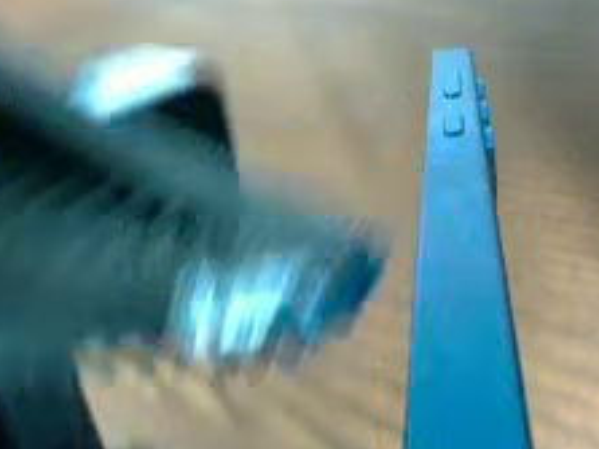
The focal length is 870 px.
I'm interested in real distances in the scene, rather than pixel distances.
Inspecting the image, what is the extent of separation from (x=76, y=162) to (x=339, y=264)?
0.044 metres

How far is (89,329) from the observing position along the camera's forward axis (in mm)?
89

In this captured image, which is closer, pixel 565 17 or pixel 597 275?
pixel 597 275

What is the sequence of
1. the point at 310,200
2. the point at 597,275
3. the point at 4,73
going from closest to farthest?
the point at 4,73 → the point at 597,275 → the point at 310,200

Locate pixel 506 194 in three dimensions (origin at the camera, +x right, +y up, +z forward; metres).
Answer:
(0.086, 0.012, 0.354)

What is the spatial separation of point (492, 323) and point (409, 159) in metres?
0.301

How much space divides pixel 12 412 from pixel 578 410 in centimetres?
20.9

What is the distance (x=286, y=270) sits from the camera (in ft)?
0.289

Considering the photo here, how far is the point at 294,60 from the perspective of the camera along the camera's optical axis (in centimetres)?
48.5

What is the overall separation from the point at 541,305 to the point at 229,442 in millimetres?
173

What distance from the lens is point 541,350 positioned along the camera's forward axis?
0.317 m

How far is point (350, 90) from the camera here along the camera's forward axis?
0.443m

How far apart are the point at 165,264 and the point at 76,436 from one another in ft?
0.299

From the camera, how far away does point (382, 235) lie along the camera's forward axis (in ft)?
1.294

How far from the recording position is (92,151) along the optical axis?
0.381 feet

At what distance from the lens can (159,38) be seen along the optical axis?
0.591 meters

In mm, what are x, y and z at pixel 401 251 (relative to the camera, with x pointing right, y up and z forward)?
(46, -12, 382)

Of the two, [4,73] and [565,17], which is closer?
[4,73]

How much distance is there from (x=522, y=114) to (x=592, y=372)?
0.119 meters

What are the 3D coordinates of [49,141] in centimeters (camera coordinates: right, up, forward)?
(-3.2, 1.1, 12.0)

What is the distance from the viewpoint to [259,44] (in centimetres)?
51.2

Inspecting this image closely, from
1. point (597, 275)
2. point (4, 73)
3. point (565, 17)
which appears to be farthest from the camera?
point (565, 17)
